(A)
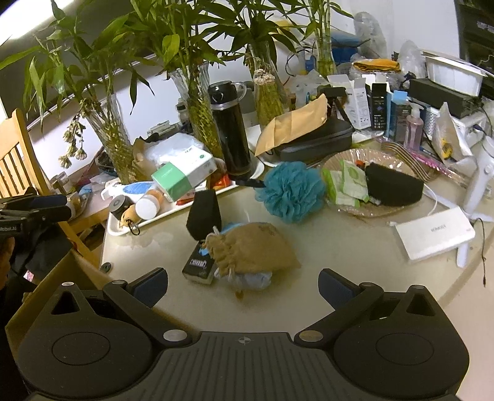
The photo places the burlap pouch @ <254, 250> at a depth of 32.7 centimetres.
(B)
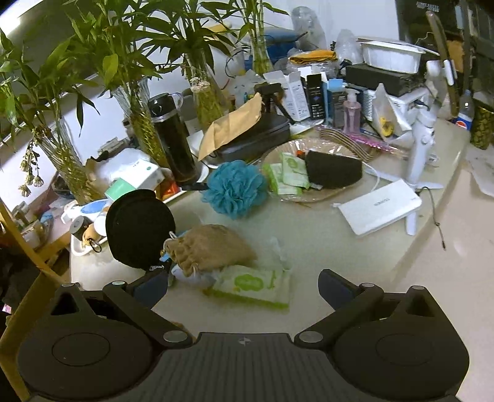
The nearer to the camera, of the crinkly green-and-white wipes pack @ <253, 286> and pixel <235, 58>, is the crinkly green-and-white wipes pack @ <253, 286>.
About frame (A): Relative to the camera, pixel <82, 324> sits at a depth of 5.0 centimetres.
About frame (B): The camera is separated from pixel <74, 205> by 60.7 centimetres.
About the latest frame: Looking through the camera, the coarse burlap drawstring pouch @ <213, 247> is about 35.0 centimetres away.
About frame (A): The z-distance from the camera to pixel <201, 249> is 39.4 centimetres.
